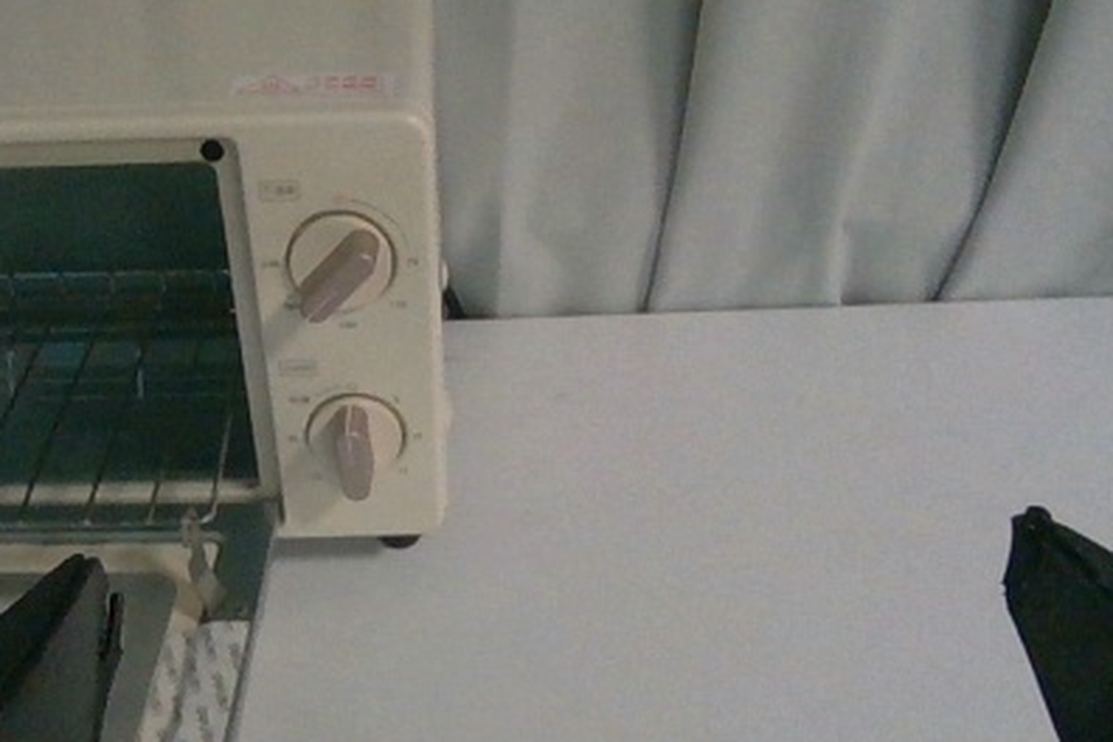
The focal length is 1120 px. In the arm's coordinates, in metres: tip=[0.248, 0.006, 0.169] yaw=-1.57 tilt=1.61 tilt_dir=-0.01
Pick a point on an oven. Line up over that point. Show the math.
Oven: at (341, 189)
Where the gripper would land: below the image
Error right in the image: about -0.036 m
Error up in the image: about 0.263 m
Image right, in the arm's axes = (cos(yaw), sin(yaw)) = (cos(-1.57), sin(-1.57)) = (0.001, -1.000)
Image up, in the arm's axes = (-sin(yaw), cos(yaw)) = (1.000, 0.001)
Move = error right * image right + error up * image up = -0.036 * (0.001, -1.000) + 0.263 * (1.000, 0.001) = (0.263, 0.036) m
Target = tip + move = (0.248, 0.006) + (0.263, 0.036) = (0.511, 0.042) m
Distance to move = sqrt(0.263^2 + 0.036^2) = 0.265 m
Already lined up (within 0.02 m)? 0.265 >= 0.02, so no
